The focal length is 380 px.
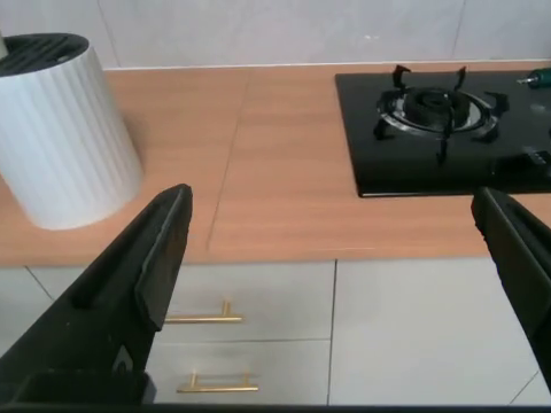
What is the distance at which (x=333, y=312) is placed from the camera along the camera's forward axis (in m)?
0.594

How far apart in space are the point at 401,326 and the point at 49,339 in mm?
634

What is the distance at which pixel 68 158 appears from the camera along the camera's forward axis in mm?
456

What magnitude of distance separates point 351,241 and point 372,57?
59.2 cm

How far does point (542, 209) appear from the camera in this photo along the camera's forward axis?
0.482 metres

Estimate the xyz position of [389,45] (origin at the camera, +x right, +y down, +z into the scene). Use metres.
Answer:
(0.267, -0.377, 0.853)

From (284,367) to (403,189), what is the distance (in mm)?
441

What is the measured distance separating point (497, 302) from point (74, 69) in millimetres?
659

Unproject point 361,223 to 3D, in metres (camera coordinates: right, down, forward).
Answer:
(0.111, 0.022, 0.478)

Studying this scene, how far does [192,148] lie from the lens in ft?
2.081

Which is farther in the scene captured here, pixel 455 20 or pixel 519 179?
pixel 455 20

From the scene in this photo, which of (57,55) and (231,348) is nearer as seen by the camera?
(57,55)

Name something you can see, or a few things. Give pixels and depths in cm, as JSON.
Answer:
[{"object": "holder", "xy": [44, 126], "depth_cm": 42.5}]

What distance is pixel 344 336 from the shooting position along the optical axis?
655 mm

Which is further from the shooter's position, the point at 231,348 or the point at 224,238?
the point at 231,348

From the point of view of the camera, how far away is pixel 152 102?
77.0cm

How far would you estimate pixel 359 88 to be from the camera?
29.84 inches

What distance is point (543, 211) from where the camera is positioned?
0.480m
